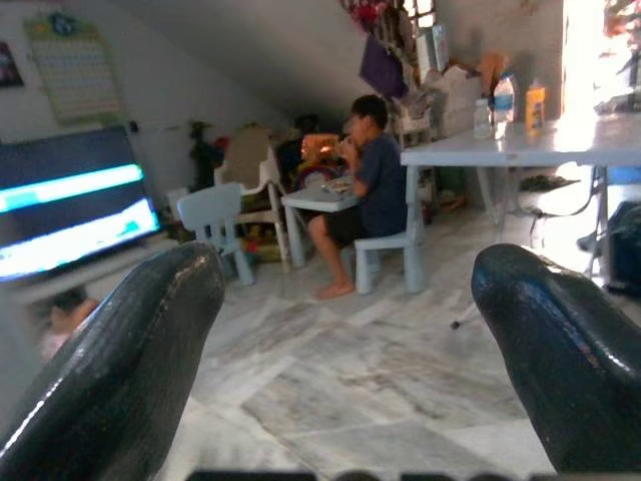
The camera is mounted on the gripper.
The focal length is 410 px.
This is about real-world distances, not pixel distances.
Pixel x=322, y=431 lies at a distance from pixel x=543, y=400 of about 127 cm.
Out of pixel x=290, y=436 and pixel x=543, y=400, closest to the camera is pixel x=543, y=400.
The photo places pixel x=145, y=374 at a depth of 6 cm.
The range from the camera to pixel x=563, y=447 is 7 cm.
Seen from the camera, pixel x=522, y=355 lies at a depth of 8 cm.
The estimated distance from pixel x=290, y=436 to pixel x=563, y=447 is 128 cm.
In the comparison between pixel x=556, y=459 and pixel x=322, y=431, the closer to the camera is pixel x=556, y=459.
